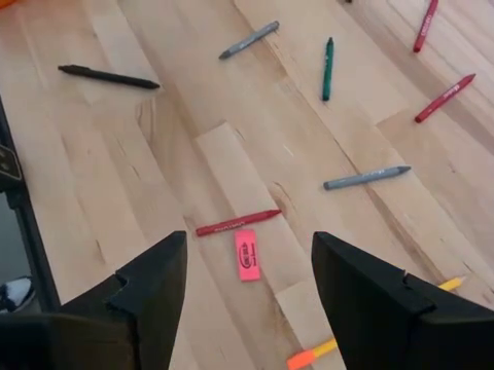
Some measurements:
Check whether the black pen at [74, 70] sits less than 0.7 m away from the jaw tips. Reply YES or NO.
YES
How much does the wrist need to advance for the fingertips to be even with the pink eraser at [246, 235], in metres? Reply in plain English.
Along where the gripper points, the separation between its tips and the pink eraser at [246, 235] is 0.198 m.
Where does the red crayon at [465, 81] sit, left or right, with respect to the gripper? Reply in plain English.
The red crayon at [465, 81] lies to the gripper's right.
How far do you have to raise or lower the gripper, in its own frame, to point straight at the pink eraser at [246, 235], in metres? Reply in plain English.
The up/down offset of the pink eraser at [246, 235] from the tool axis, in the end effector's frame, is 0.106 m down.
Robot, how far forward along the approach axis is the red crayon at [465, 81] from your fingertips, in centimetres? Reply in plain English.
To be level with the red crayon at [465, 81], the gripper must still advance 28.4 cm.
